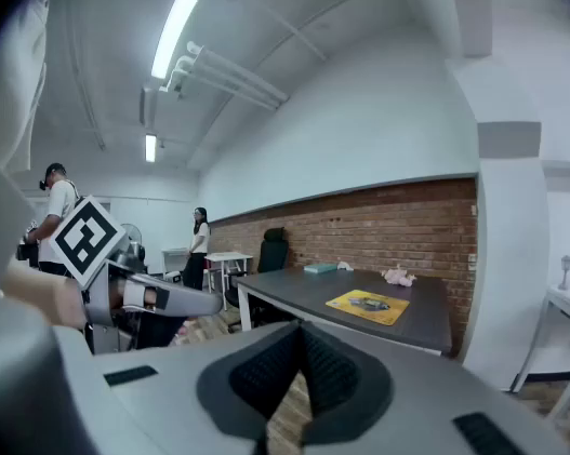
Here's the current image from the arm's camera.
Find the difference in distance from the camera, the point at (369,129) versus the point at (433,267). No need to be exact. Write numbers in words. Two hundred fifty-six millimetres.
